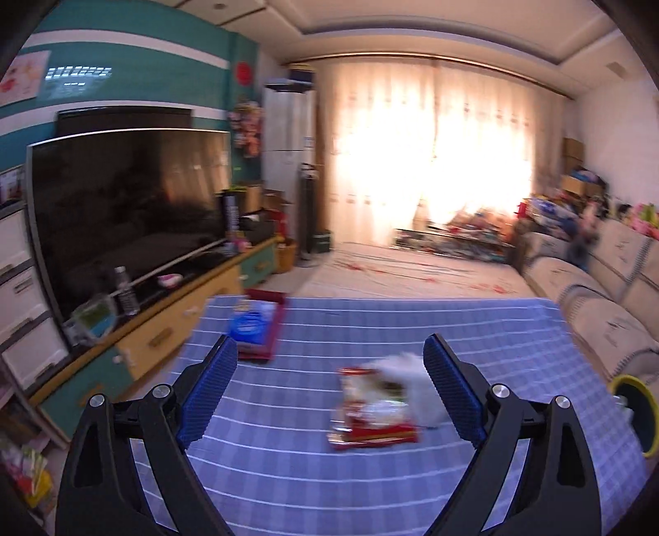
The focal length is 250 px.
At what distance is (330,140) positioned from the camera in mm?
2515

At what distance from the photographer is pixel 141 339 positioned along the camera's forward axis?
3.015 feet

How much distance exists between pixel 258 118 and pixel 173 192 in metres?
1.182

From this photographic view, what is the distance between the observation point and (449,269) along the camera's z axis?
1.931m

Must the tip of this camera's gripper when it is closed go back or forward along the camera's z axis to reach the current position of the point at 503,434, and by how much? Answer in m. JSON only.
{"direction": "back", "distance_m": 0.086}

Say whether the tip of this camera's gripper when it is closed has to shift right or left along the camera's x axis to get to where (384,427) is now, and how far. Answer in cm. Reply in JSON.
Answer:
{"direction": "right", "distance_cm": 5.2}

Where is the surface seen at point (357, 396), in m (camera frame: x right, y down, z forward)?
(0.031, 0.126, 0.235)

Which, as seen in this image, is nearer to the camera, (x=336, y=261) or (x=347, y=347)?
(x=347, y=347)

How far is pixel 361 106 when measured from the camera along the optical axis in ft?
7.480

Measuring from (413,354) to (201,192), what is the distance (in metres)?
1.711

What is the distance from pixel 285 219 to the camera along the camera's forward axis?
226.0cm

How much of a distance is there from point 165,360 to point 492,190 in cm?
314.5

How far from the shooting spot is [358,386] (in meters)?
0.248

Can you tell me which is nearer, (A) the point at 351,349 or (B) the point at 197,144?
(A) the point at 351,349

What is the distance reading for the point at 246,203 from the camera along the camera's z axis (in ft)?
5.939

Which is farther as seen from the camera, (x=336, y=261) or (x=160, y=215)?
(x=336, y=261)

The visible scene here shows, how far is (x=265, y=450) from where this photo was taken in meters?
0.188

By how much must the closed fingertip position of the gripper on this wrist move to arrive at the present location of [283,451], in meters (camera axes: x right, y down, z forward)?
(-0.040, 0.130, 0.057)

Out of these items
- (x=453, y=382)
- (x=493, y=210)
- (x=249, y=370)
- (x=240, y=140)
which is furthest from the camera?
(x=493, y=210)

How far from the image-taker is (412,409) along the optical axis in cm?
21.3

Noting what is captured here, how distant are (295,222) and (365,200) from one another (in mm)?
824

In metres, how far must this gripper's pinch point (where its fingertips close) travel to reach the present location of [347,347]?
0.207

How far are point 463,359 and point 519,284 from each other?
197.4 centimetres

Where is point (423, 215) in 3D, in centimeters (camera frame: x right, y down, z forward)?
(102.7, -60.9, 254.6)

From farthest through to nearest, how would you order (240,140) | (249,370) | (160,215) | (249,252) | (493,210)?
(493,210) → (240,140) → (249,252) → (160,215) → (249,370)

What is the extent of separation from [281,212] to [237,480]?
2.190m

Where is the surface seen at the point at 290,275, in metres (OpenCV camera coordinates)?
(-0.308, 0.032, 2.131)
